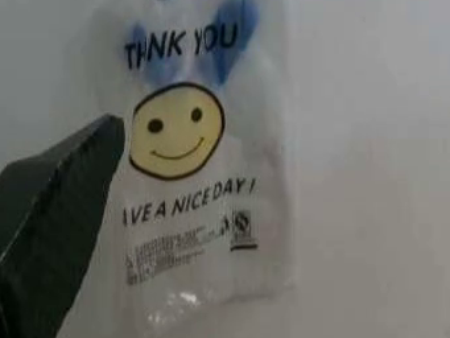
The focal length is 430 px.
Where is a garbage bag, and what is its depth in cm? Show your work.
Location: (192, 157)
Edges: (97, 67), (285, 65)
Apparent size = √((285 − 97)² + (67 − 65)²) = 188 px
Physical size ≈ 24.5 cm
Distance = focal length × physical size ÷ apparent size = 430 × 24.5 ÷ 188 = 56.0 cm
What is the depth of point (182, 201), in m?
0.588
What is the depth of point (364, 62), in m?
0.529
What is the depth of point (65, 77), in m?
0.570
